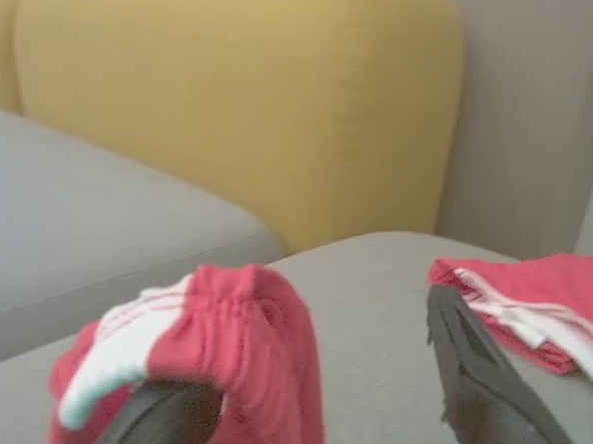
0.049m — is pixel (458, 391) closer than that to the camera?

no

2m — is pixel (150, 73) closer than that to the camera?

yes

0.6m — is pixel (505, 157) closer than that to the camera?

no

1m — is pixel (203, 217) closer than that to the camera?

yes

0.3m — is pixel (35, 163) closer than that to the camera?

no

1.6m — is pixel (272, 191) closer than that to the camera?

yes

